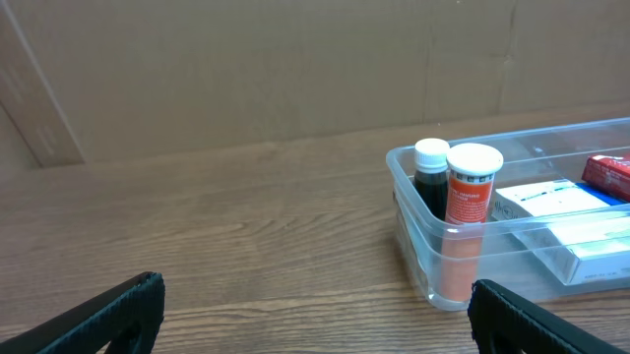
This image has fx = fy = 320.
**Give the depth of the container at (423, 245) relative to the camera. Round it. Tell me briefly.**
Roughly 24 cm from the viewpoint.

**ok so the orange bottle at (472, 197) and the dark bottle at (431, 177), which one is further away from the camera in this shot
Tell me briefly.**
The dark bottle is more distant.

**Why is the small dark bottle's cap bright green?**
The small dark bottle's cap is actually white, not green.

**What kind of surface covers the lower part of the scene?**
It is a brown surface with a wood-grain look.

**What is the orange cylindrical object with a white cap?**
It is a tube-shaped container with a label on it.

